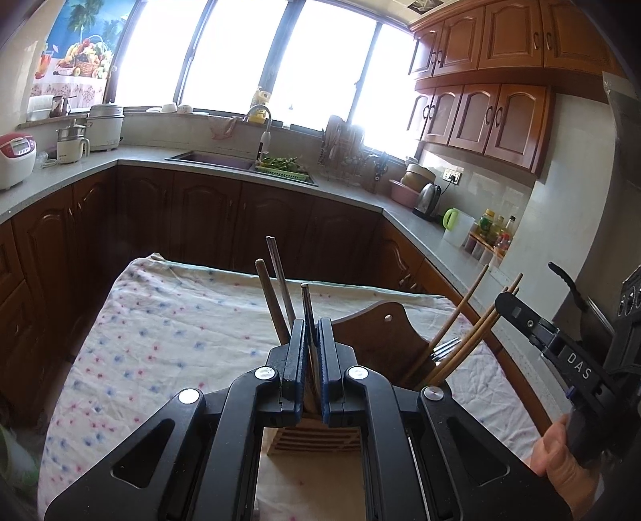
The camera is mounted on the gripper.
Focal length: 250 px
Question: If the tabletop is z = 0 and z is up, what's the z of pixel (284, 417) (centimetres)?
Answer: Its height is 21.3 centimetres.

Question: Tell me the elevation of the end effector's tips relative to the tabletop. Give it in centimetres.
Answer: The drop is 19.2 centimetres.

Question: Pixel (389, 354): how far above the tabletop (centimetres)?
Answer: Its height is 13.4 centimetres.

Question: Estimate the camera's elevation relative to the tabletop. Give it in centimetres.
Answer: The camera is at 28.6 centimetres.

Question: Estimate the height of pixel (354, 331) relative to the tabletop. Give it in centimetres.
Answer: Its height is 15.2 centimetres.

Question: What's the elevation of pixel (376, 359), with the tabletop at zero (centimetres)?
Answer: Its height is 12.7 centimetres.

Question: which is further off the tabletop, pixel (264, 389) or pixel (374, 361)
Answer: Pixel (264, 389) is higher.

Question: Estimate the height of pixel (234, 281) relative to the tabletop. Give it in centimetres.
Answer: It's 0.0 centimetres up.

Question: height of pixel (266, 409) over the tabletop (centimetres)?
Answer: It's 21.4 centimetres up.

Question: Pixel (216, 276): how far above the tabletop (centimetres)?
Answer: Its height is 0.0 centimetres.

